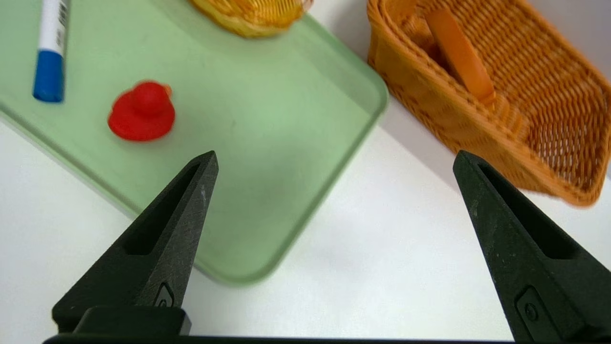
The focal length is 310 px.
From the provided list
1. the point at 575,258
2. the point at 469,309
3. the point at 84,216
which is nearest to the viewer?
the point at 575,258

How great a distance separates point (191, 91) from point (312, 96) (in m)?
0.12

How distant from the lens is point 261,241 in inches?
10.39

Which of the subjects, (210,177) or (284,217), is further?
(284,217)

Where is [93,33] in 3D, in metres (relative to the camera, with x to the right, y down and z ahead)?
(-0.187, -0.123, 0.267)

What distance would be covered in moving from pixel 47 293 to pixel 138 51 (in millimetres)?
204

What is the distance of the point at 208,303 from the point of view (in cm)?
23.8

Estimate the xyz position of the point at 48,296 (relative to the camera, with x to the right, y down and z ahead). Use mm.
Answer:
(-176, 83, 209)

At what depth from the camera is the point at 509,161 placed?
306 millimetres

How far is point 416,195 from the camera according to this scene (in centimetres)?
33.2

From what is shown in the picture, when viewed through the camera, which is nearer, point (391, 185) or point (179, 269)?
point (179, 269)

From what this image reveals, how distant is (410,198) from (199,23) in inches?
10.96

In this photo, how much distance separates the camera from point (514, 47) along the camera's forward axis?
1.236 ft

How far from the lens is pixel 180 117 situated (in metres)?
0.27

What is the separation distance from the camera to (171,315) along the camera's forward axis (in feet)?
0.18

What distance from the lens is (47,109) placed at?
0.783ft

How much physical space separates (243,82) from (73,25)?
148 mm

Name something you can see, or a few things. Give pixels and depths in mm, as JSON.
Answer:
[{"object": "red duck", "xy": [142, 111], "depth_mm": 231}, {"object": "small round yellow basket", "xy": [250, 15], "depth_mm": 307}, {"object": "bread slice", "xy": [459, 52], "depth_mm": 269}, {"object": "green tray", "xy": [267, 123], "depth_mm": 297}]
